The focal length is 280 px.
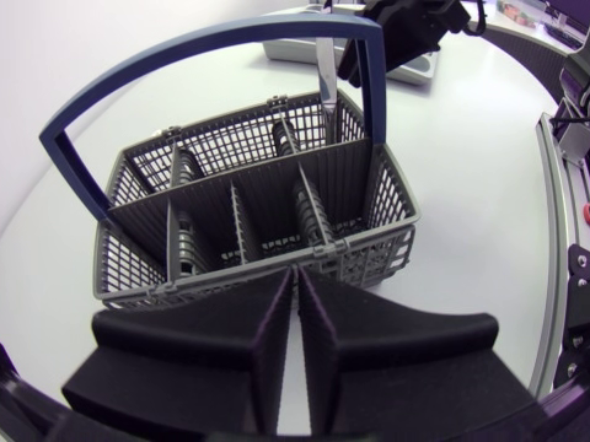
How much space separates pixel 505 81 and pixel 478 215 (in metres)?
0.411

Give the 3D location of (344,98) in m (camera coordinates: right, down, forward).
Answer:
(0.044, -0.106, 0.223)

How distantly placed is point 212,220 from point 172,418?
0.201 meters

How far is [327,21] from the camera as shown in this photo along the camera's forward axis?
11.0 cm

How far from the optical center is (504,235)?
257 millimetres

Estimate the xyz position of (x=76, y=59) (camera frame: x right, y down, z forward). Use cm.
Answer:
(-49.5, -35.1, 40.1)

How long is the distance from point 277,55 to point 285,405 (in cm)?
58.0

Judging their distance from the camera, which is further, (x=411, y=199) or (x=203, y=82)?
(x=203, y=82)

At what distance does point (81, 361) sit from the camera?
228mm

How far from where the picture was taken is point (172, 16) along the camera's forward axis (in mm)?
567

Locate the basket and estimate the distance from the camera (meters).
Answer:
(257,209), 0.222 meters

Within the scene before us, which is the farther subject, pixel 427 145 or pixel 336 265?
pixel 427 145

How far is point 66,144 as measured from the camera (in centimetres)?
13.1

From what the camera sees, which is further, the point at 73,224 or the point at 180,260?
the point at 73,224

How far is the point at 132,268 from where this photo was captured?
21.8 centimetres

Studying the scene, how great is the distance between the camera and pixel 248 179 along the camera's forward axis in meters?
0.198

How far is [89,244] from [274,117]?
31.2 centimetres

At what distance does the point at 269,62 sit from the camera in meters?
0.512
